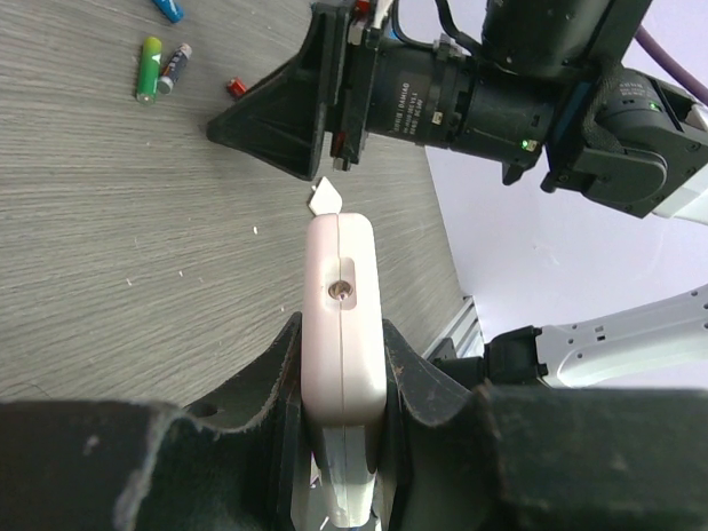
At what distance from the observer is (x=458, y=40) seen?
0.260m

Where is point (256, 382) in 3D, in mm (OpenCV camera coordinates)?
(-20, 24, 91)

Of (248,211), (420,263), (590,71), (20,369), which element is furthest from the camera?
(420,263)

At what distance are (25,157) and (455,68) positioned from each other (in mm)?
221

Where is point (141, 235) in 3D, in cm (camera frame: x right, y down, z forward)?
(-11.6, -1.6, 24.3)

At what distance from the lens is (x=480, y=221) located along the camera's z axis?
2.628ft

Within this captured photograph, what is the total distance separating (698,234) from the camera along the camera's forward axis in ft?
2.241

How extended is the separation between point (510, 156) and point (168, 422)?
0.875 feet

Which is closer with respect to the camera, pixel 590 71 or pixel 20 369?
pixel 20 369

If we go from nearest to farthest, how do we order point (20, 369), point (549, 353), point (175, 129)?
point (20, 369) < point (175, 129) < point (549, 353)

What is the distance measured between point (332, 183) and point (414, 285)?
0.212 meters

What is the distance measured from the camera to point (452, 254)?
0.834m

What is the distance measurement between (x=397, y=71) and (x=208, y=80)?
14.6 centimetres

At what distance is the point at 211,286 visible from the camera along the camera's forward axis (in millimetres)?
281

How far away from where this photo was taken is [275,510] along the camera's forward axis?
73 millimetres

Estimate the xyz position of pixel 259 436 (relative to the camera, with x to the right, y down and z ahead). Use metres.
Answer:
(-0.014, 0.024, 0.063)

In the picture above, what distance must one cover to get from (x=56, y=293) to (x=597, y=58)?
28.3 cm

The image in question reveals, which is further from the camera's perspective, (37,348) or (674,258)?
(674,258)

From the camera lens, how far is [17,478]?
30mm

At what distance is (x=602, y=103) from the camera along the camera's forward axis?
237 millimetres

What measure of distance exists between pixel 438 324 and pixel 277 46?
0.426 meters

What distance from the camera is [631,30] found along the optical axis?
214mm

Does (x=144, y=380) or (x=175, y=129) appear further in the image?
(x=175, y=129)
